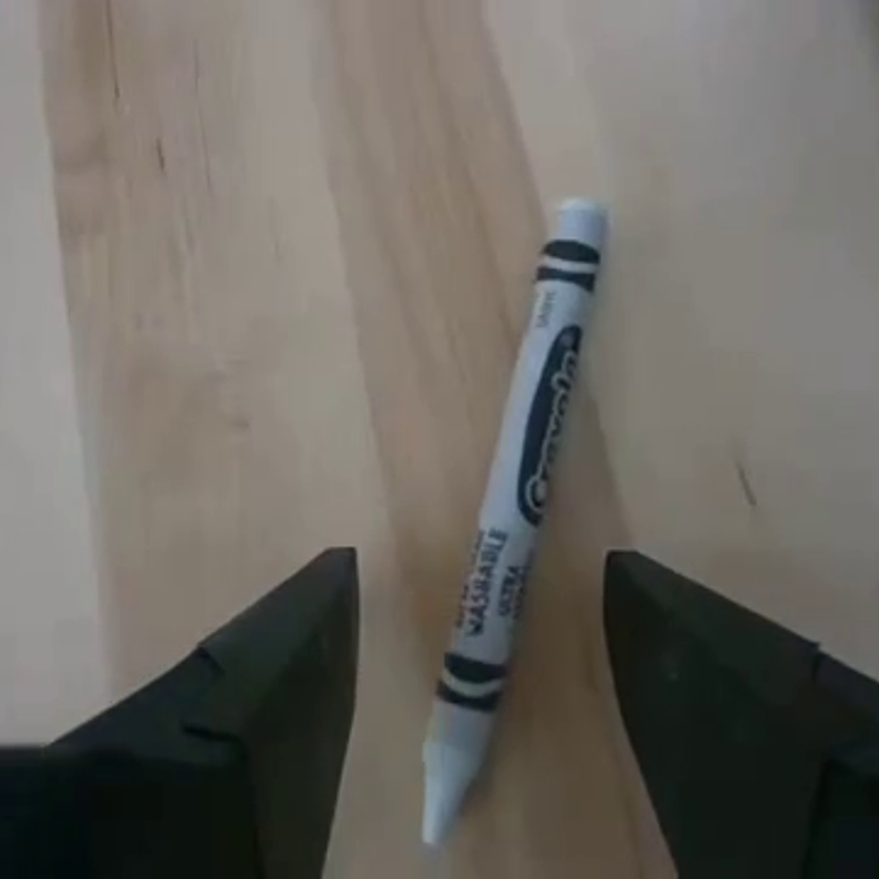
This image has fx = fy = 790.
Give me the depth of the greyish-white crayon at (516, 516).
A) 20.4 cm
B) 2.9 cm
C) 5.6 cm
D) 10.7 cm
D
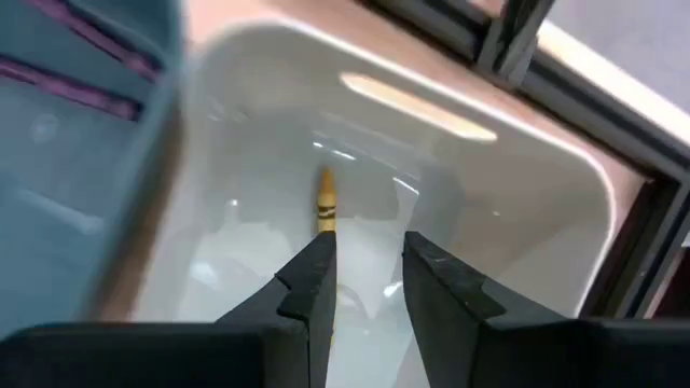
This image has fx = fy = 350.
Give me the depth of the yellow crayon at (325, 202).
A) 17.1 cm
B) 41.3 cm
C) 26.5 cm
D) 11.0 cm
A
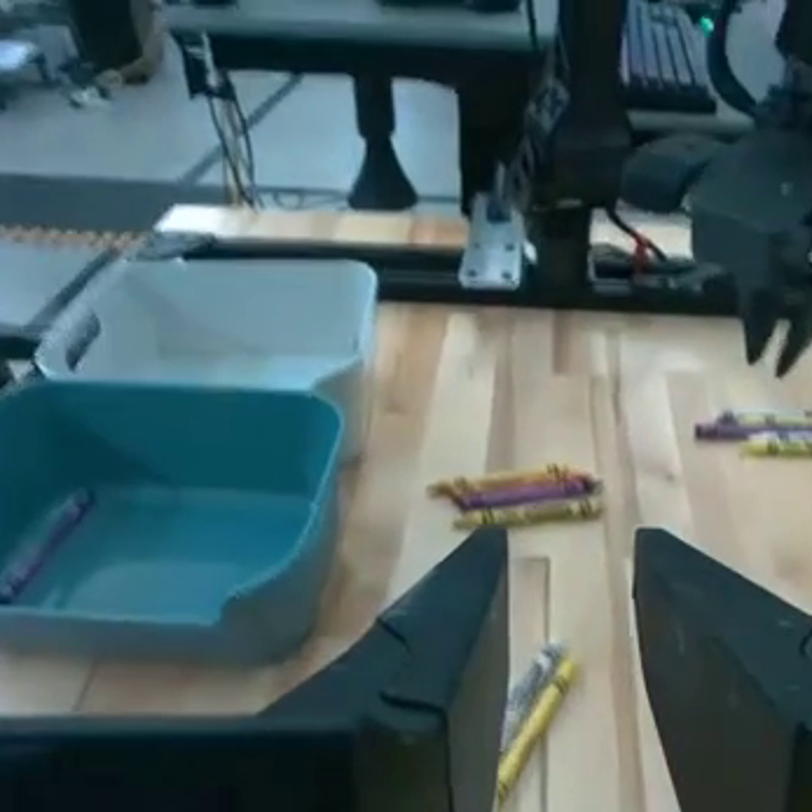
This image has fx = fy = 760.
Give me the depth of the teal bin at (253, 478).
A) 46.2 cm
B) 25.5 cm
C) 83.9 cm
A
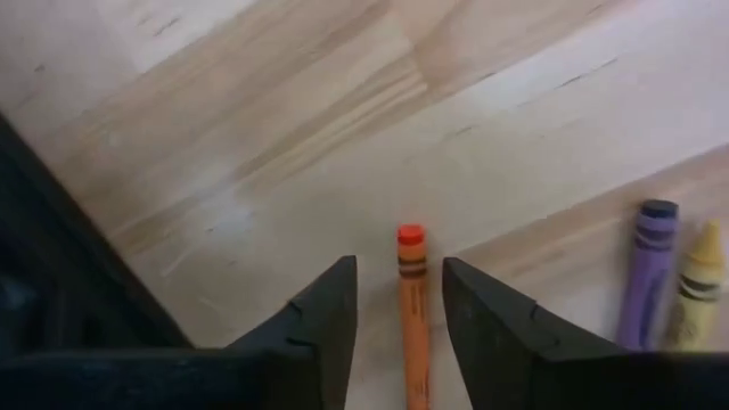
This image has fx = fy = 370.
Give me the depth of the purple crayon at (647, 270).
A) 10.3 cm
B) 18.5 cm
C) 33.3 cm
A
